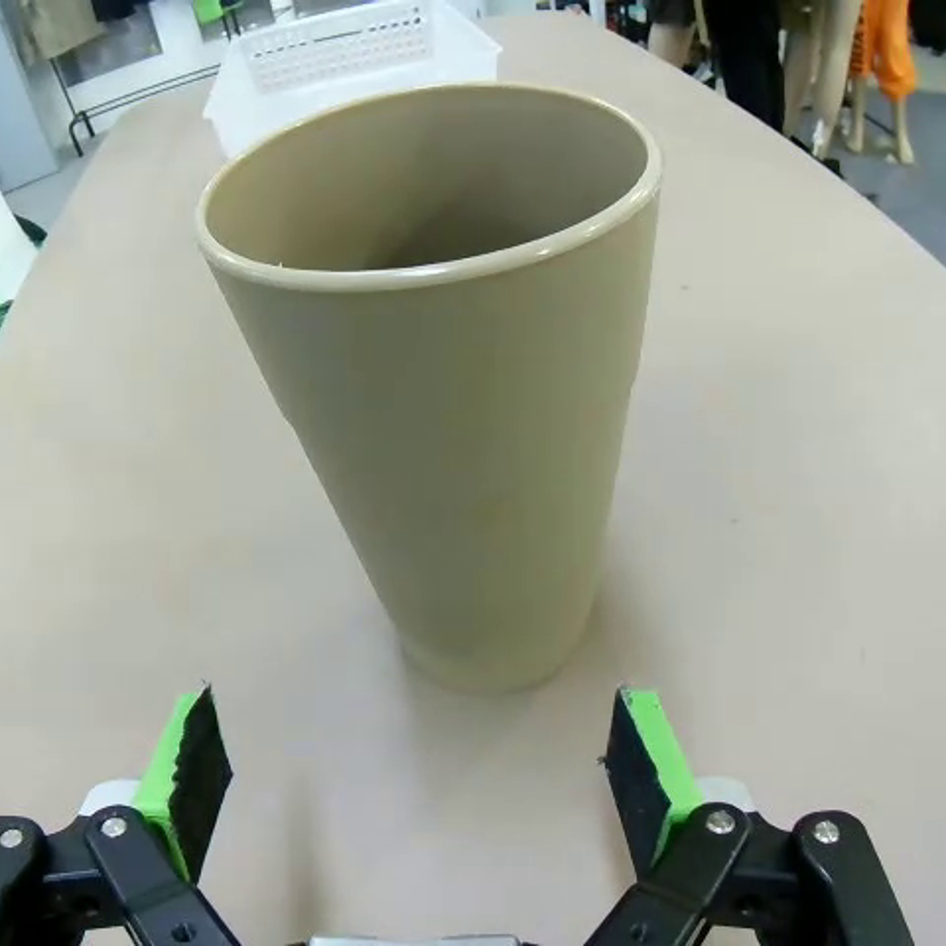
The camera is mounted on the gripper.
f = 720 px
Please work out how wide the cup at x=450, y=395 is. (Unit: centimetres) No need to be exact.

7 cm.

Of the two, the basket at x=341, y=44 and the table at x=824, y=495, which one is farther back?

The basket.

